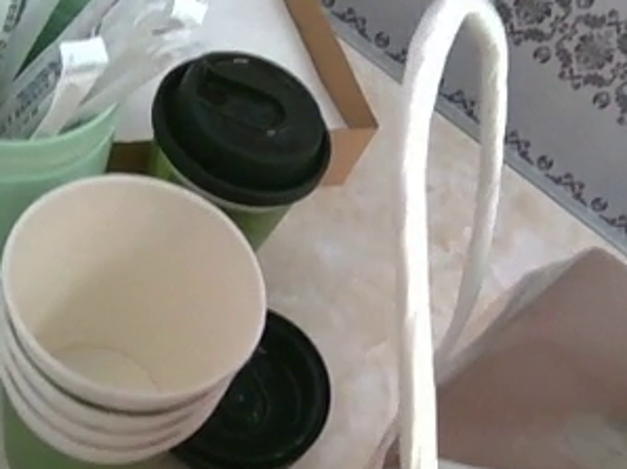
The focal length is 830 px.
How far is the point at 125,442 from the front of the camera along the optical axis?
0.925 ft

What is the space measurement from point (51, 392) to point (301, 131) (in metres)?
0.19

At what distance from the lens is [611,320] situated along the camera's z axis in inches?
8.45

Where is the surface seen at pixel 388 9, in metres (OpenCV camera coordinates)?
(0.064, -0.190, 0.724)

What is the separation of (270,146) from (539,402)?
0.631ft

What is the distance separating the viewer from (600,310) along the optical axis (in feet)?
0.70

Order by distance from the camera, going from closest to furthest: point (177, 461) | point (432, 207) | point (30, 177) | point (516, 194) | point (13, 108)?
point (30, 177), point (13, 108), point (177, 461), point (432, 207), point (516, 194)

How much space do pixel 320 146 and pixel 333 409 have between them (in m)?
0.15

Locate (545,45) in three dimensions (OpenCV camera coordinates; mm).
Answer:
(185, -149, 670)

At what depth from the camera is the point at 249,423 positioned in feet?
1.33

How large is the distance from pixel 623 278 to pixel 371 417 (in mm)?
280

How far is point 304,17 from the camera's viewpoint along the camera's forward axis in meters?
0.59

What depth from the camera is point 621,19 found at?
630mm

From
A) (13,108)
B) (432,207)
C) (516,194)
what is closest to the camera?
(13,108)

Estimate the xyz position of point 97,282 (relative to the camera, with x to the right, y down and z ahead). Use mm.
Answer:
(-86, 20, 332)

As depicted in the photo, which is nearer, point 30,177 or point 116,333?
point 30,177

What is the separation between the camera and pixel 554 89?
687mm

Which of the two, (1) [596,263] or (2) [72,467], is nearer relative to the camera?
(1) [596,263]

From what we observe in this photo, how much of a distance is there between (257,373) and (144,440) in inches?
5.59

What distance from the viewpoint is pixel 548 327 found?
0.22 m

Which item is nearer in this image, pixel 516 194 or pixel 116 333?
pixel 116 333

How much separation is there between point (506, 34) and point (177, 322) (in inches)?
17.66

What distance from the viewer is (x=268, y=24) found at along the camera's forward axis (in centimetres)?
59.0
